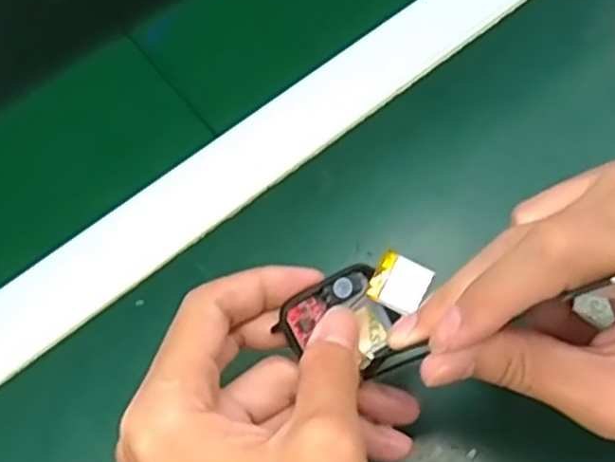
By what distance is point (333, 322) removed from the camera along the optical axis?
0.894 feet

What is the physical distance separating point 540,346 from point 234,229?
168 mm

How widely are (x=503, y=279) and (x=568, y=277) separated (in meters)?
0.02

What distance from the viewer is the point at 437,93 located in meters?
0.38

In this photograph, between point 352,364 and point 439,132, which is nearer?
point 352,364

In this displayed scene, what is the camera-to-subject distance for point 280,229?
36.1 centimetres

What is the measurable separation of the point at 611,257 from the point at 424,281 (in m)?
0.08

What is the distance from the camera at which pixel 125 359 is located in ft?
1.09

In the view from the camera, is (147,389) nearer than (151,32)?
Yes

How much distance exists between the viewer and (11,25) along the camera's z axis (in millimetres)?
1042

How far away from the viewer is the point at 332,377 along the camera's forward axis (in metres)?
0.25

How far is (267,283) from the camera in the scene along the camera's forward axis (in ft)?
0.89

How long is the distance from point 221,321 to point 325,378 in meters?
0.04

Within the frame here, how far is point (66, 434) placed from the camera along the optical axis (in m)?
0.32

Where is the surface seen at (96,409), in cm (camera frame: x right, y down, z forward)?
(-9.3, 7.8, 32.4)

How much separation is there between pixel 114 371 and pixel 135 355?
0.01m

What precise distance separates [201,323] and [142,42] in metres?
0.22

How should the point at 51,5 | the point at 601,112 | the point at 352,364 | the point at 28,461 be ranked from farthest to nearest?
the point at 51,5, the point at 601,112, the point at 28,461, the point at 352,364

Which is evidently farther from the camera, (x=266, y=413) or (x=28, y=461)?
(x=28, y=461)

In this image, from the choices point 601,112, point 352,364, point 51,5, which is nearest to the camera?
point 352,364

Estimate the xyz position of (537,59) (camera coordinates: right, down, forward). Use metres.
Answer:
(0.126, -0.093, 0.385)

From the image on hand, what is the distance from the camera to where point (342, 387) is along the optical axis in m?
0.24

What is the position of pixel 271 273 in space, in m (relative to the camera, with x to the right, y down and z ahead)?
(-0.013, 0.016, 0.274)
